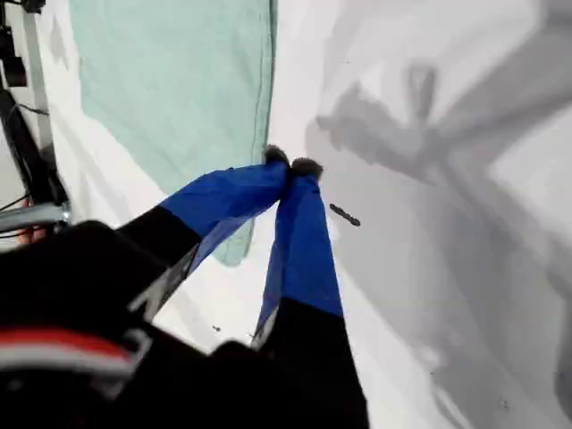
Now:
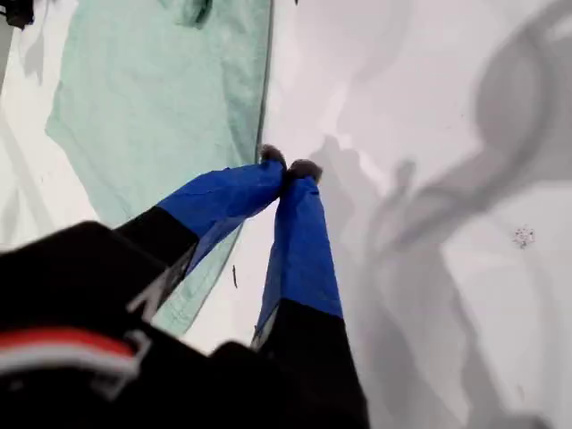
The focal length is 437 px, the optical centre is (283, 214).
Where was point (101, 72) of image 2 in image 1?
[102, 30]
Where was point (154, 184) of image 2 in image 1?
[174, 126]
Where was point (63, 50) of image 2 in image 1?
[71, 26]
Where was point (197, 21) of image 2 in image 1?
out of view
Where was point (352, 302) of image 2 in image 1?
[396, 176]
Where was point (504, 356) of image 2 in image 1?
out of view
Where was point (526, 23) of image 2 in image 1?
out of view
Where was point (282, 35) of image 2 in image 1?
out of view
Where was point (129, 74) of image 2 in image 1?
[121, 18]
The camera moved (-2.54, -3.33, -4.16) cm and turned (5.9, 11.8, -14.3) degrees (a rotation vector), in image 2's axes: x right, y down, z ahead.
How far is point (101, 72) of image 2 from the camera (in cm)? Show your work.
Match in image 1: (102, 30)
Lens distortion: small
With the camera's turn undone = (102, 30) rotated by (-5.9, -11.8, 14.3) degrees = (49, 13)
Disparity in y = 13 − 72 = -59 px
Pixels from centre = 13 − 214 = -201 px
Depth = (focal length × move down − pixels from centre × move ahead) ÷ disparity = (437 × (-3.33) − (-201) × (-4.16)) ÷ (-59) = (-1455.21 − 836.16) ÷ (-59) = -2291.37 ÷ (-59) = 38.8 cm
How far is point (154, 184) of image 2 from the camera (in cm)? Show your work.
Match in image 1: (174, 126)
Lens distortion: small
With the camera's turn undone = (174, 126) rotated by (-5.9, -11.8, 14.3) degrees = (98, 130)
Disparity in x = 98 − 154 = -56 px
Pixels from centre = 98 − 283 = -185 px
Depth = (focal length × move right − pixels from centre × move ahead) ÷ disparity = (437 × (-2.54) − (-185) × (-4.16)) ÷ (-56) = (-1109.98 − 769.6) ÷ (-56) = -1879.58 ÷ (-56) = 33.6 cm
